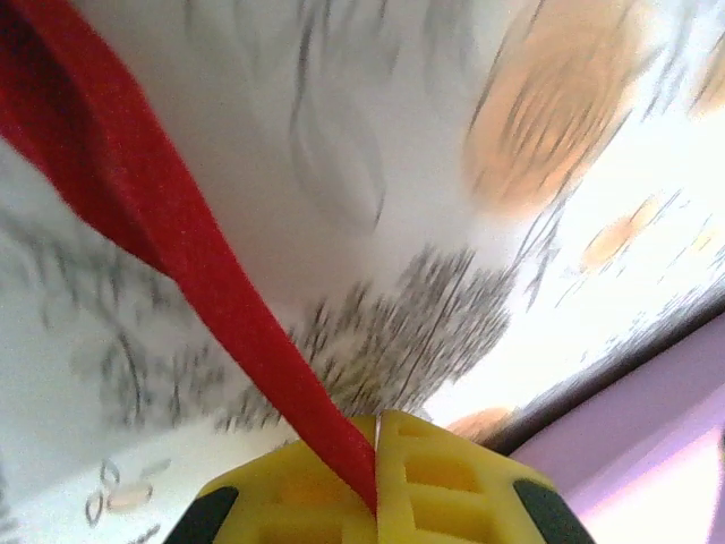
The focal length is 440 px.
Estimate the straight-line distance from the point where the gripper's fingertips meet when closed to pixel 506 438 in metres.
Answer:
0.077

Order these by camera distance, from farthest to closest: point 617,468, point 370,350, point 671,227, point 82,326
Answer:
point 617,468 → point 671,227 → point 370,350 → point 82,326

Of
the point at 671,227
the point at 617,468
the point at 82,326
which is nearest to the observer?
the point at 82,326

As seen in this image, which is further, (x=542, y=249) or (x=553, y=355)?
(x=553, y=355)

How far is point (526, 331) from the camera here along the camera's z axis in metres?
0.102

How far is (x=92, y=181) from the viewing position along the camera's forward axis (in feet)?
0.129

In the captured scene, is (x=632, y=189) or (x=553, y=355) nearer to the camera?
(x=632, y=189)

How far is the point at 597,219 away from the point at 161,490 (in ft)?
0.310

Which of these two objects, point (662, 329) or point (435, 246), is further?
point (662, 329)

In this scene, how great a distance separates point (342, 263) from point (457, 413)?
2.84 inches

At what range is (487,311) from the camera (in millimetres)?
87

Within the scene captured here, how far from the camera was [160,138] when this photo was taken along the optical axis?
39mm

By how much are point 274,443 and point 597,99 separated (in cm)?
8.0

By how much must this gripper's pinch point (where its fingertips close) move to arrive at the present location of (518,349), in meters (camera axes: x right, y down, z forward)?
(0.035, -0.016, 0.013)

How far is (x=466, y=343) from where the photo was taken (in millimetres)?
92

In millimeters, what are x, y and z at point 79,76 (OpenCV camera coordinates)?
(-22, -15, 34)

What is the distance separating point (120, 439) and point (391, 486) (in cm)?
4.0

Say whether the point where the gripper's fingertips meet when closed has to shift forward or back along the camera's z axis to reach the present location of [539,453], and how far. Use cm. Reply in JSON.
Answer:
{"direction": "forward", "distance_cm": 4.9}

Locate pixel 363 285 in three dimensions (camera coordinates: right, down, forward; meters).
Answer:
(0.000, 0.002, 0.066)

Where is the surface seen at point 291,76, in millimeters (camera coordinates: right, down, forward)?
(-7, -19, 42)

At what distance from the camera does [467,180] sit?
0.061 meters

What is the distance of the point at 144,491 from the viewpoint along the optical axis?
0.250 ft

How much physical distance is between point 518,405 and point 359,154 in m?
0.110

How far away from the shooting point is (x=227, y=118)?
4.2 cm

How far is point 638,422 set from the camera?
13.7 cm

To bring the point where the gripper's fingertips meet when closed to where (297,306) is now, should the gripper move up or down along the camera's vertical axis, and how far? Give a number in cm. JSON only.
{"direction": "up", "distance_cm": 3.0}

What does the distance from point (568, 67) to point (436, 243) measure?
29mm
